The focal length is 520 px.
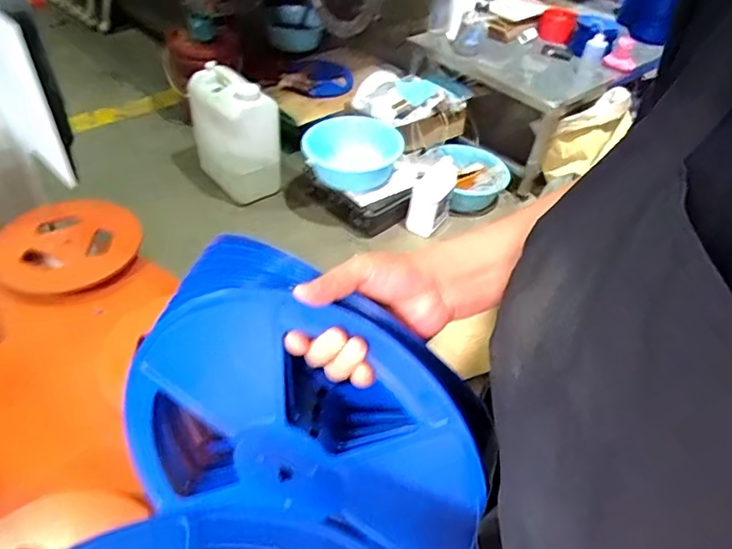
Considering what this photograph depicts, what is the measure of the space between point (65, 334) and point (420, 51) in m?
1.640

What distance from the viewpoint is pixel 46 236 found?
1.014m

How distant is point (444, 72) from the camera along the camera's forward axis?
211.6 cm

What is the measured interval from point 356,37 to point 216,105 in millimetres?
779

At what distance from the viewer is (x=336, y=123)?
1805 mm

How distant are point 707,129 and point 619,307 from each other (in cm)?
8.1

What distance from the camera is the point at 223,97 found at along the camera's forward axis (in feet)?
5.295

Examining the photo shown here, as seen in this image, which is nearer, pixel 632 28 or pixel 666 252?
pixel 666 252

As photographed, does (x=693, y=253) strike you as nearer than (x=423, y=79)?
Yes

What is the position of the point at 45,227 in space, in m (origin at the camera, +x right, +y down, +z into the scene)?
(-0.640, -0.095, 1.036)

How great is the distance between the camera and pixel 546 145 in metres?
1.921

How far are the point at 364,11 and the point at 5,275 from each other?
1639mm

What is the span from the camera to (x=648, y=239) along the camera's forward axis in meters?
0.218

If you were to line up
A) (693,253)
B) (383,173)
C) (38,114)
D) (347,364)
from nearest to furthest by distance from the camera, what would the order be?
(693,253)
(347,364)
(38,114)
(383,173)

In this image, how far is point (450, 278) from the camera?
1.308 ft

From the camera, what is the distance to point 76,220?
3.468 ft

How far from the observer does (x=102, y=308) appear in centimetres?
92.9

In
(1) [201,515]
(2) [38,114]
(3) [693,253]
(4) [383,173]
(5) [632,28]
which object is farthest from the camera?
(5) [632,28]

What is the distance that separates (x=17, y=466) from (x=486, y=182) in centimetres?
159.5

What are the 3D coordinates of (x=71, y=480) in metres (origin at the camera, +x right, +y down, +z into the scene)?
(-0.436, 0.305, 0.768)

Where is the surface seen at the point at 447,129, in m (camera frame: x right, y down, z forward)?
(0.310, -0.553, 1.959)

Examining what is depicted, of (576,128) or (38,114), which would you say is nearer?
(38,114)

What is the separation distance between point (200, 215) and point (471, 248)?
5.241 ft
